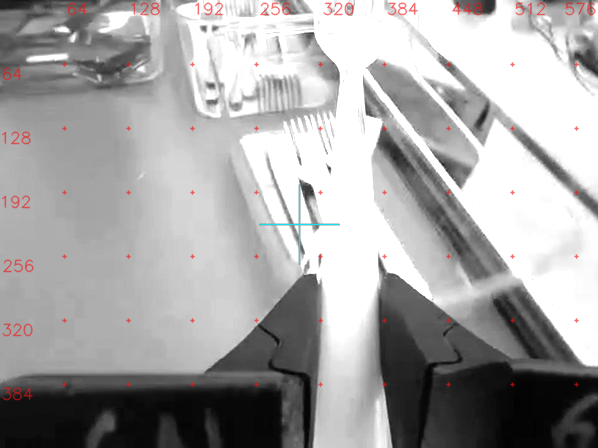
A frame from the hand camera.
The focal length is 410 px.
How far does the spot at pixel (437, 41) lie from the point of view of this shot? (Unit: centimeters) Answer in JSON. {"value_cm": 230.4}
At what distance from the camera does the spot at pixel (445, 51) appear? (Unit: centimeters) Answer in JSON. {"value_cm": 223.9}
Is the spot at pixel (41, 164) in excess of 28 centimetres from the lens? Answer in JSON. {"value": true}
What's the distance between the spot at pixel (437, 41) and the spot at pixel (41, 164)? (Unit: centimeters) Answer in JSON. {"value_cm": 240.5}
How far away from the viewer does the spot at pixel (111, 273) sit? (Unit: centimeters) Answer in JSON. {"value_cm": 31.2}
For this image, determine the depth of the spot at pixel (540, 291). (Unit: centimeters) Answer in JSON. {"value_cm": 31.4}
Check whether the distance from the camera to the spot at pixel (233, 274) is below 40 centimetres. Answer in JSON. {"value": true}
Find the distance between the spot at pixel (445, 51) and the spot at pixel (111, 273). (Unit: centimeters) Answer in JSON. {"value_cm": 237.3}
